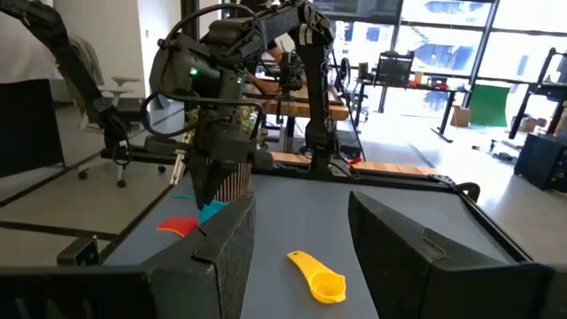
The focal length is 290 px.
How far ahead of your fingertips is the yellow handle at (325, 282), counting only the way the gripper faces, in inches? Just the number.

9.3

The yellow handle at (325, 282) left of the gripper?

Nope.

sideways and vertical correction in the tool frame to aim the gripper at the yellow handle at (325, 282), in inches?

right by 2.1 and down by 10.2

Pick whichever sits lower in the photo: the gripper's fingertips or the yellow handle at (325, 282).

The yellow handle at (325, 282).

